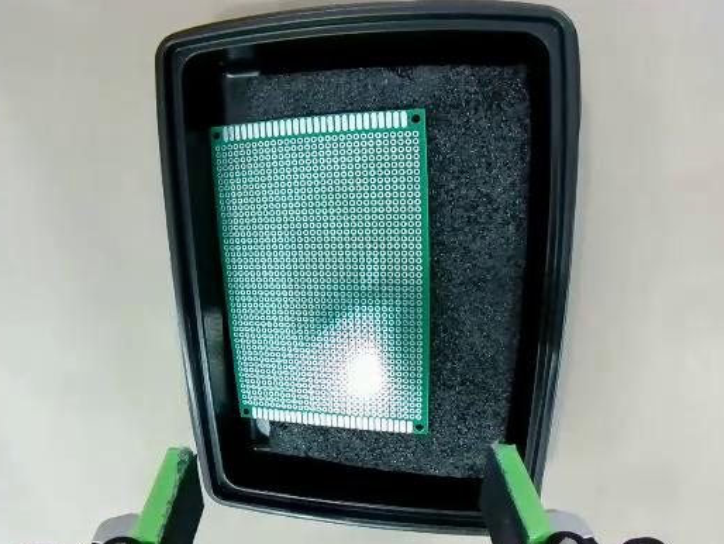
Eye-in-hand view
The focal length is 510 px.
Q: I'm curious how wide the green PCB is. Answer in cm.
A: Somewhere near 7.8 centimetres.
Q: how far away is the shallow black tray from the camera in this shot
Answer in cm.
A: Looks like 14.7 centimetres.
Q: How long is the green PCB from one end to the other? Answer in cm.
A: I'd guess 12.1 centimetres.
